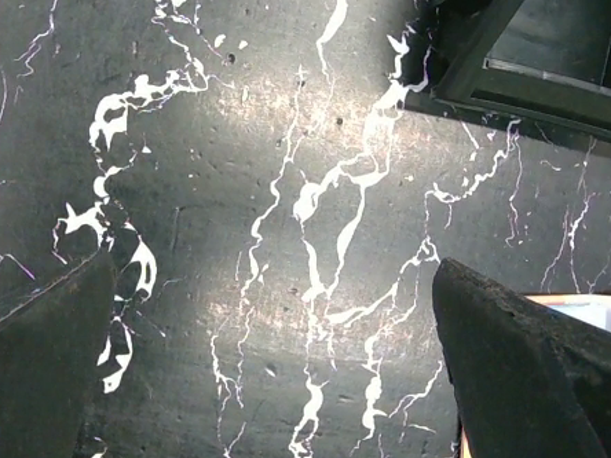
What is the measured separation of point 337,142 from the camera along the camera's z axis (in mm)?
280

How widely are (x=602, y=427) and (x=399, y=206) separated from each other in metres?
0.22

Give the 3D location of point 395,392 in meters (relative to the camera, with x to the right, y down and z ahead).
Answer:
(0.049, 0.090, 0.305)

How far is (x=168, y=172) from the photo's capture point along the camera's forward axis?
26.4 centimetres

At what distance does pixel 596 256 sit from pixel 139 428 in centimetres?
27.2

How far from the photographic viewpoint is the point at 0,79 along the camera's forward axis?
242mm

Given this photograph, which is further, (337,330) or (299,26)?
(337,330)

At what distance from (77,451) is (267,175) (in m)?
0.17

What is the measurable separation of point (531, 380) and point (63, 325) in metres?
0.09

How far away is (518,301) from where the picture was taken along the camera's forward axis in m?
0.11

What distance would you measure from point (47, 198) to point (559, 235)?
0.28 metres

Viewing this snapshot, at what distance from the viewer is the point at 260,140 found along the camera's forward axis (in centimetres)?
27.2

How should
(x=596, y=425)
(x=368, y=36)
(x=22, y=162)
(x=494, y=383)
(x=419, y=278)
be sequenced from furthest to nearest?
1. (x=419, y=278)
2. (x=368, y=36)
3. (x=22, y=162)
4. (x=494, y=383)
5. (x=596, y=425)

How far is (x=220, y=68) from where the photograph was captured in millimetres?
262

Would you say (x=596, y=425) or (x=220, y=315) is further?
(x=220, y=315)

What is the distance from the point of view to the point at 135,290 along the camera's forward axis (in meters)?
0.27

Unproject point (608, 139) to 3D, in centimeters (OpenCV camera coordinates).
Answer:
(15.7, -4.7, 28.3)

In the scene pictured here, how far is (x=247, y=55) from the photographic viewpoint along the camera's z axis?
264mm

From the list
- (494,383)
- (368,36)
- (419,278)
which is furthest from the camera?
(419,278)

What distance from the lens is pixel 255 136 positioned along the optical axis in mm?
271

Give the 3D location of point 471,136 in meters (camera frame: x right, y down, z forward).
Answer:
(0.090, -0.050, 0.295)

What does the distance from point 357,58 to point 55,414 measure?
222 millimetres
